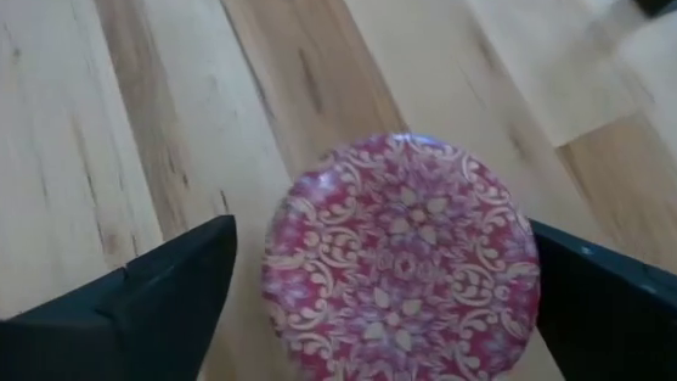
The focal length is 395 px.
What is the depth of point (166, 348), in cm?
7.1
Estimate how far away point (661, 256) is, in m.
0.124
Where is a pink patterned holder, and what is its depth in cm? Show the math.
Pixel: (404, 252)
Opposite edges: (265, 257), (538, 257)
Apparent span = 538 - 265 = 273 px
Physical span ≈ 5.6 cm
Depth = focal length × physical span / apparent span = 395 × 5.6 / 273 = 8.1 cm
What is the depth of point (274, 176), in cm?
12.9
